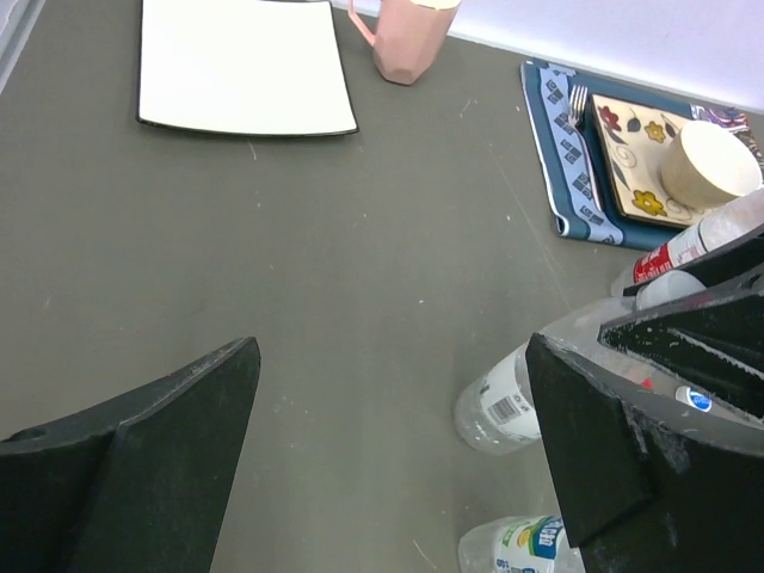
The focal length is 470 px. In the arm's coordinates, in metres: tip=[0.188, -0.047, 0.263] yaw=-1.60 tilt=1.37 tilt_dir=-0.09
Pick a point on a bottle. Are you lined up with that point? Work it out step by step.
Bottle: at (510, 543)
Spot straight below the gripper: (304, 458)
Gap right in the image: about 0.126 m
Gap up in the image: about -0.057 m
Image right, in the arm's axes = (cos(yaw), sin(yaw)) = (cos(-1.60), sin(-1.60)) = (-0.029, -1.000)
Image up, in the arm's axes = (-sin(yaw), cos(yaw)) = (1.000, -0.029)
Move = gap right * image right + gap up * image up = 0.126 * (-0.029, -1.000) + (-0.057) * (1.000, -0.029) = (-0.061, -0.124) m
New position = tip + move = (0.188, -0.047) + (-0.061, -0.124) = (0.127, -0.171) m
Distance to move = sqrt((-0.061)^2 + (-0.124)^2) = 0.138 m
Lined up (within 0.02 m)? 0.138 >= 0.02, so no
